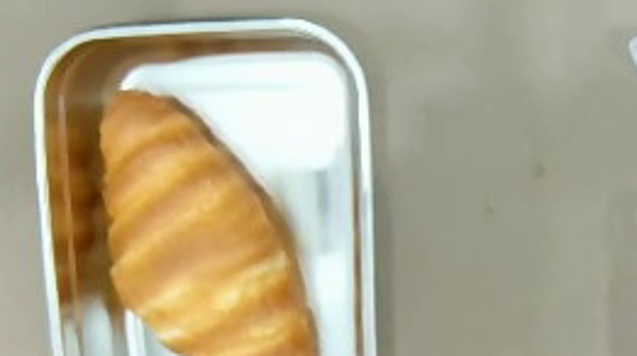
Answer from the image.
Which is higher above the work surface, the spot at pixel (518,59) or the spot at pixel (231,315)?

the spot at pixel (231,315)

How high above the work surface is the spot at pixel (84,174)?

0.024 m

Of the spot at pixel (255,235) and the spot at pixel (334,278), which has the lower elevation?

the spot at pixel (334,278)

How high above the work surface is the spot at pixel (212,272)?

0.045 m

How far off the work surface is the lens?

0.361 m

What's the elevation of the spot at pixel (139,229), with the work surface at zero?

0.041 m

